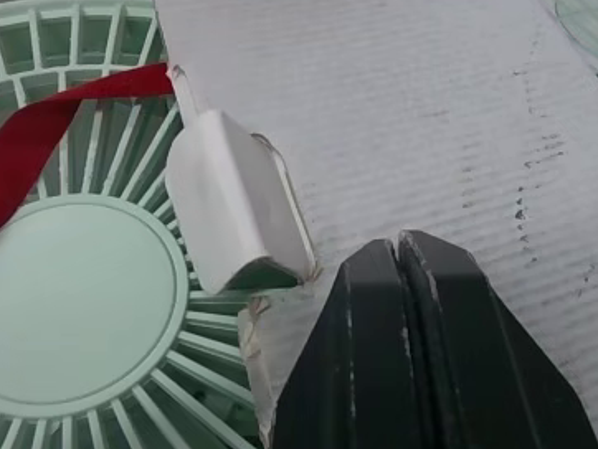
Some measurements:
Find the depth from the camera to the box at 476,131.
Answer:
About 4.7in.
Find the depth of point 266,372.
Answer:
About 3.5in.
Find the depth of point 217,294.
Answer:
About 3.9in.
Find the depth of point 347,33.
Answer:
About 5.2in.
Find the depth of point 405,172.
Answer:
About 4.4in.
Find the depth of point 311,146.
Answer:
About 4.5in.
